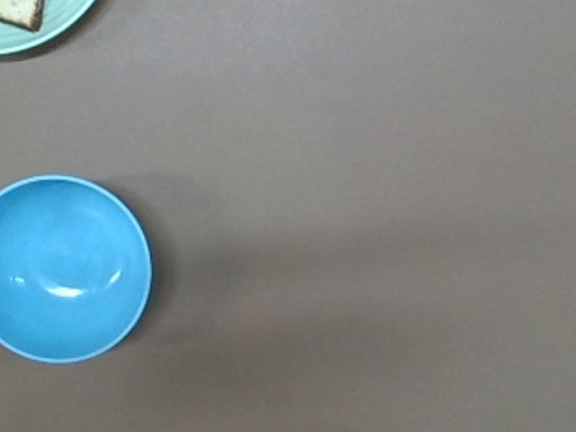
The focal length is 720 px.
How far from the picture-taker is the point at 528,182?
0.56 metres

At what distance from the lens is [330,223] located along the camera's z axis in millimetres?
556

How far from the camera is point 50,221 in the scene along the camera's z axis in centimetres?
52.5

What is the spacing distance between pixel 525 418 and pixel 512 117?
0.24 m

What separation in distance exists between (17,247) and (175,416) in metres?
0.18

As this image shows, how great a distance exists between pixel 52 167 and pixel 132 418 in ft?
0.68

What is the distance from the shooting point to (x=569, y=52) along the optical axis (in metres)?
0.55

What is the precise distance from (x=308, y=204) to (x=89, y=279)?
17.5 centimetres

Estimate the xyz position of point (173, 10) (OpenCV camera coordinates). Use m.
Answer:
(-0.086, -0.154, 0.524)

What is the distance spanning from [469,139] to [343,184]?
100 millimetres

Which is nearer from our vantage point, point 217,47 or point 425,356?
point 217,47

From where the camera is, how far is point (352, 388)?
22.72 inches

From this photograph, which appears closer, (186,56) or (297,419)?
(186,56)

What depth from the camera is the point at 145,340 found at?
56.2cm

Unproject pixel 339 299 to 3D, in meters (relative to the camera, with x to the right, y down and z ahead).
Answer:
(0.039, 0.064, 0.566)

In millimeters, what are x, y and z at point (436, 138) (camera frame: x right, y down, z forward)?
(111, -59, 550)

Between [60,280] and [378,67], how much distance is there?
11.38 inches

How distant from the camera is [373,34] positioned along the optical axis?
53.6 cm

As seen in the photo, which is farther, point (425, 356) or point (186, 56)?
point (425, 356)

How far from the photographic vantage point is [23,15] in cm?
49.7

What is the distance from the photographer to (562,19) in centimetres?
54.2
